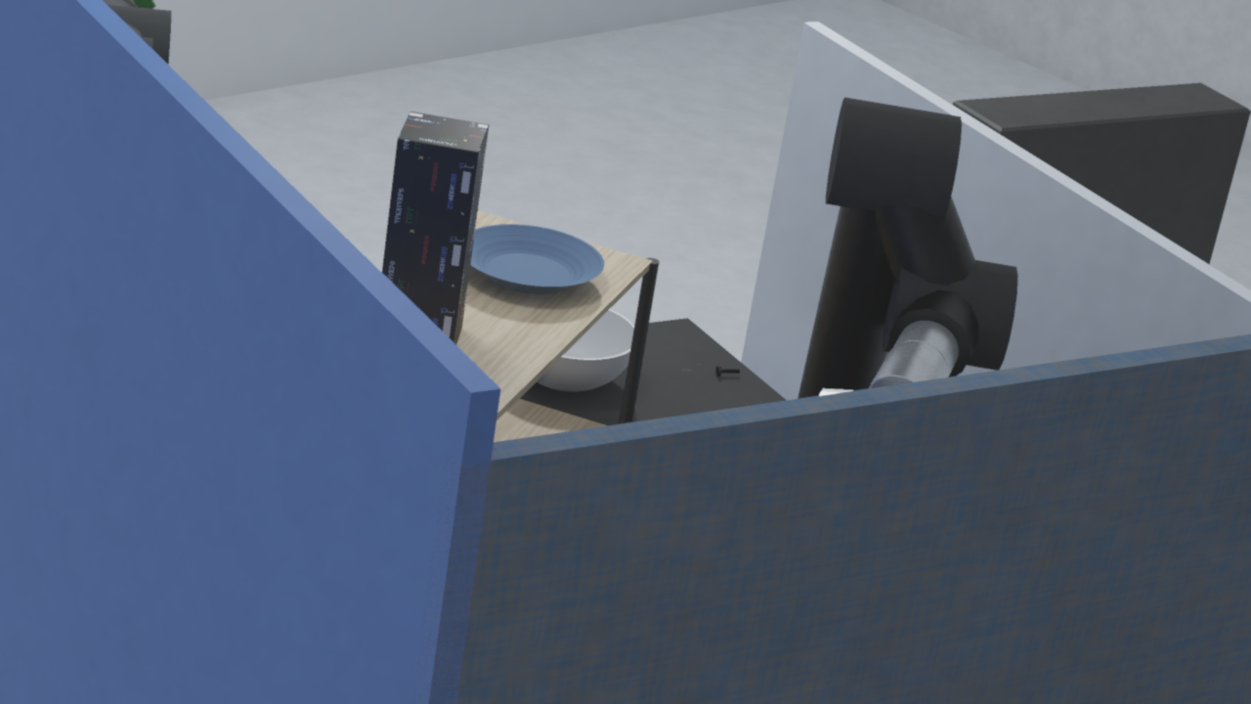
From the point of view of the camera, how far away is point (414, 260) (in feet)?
7.748

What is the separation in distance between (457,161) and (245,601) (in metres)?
0.611

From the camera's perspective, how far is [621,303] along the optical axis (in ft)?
15.871

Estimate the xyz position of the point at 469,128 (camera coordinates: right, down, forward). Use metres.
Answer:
(-0.144, -0.206, 2.360)

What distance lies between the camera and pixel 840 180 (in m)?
2.232

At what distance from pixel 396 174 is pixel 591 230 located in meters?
2.810

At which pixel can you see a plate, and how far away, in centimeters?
(534, 258), 263.2 centimeters

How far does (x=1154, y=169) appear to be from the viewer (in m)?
3.775

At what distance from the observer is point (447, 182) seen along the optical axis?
2.326m

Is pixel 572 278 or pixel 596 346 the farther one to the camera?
pixel 596 346

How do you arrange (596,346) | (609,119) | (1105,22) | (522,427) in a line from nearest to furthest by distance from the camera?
(522,427) < (596,346) < (609,119) < (1105,22)

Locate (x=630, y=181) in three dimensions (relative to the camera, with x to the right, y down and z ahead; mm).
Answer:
(11, -359, 5398)

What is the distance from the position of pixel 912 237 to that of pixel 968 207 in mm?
522

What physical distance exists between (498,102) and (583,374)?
2.969 metres

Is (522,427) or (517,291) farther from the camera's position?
(522,427)

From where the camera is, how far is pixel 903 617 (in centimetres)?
178.3

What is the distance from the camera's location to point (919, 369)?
2167 mm

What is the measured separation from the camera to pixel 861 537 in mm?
1724
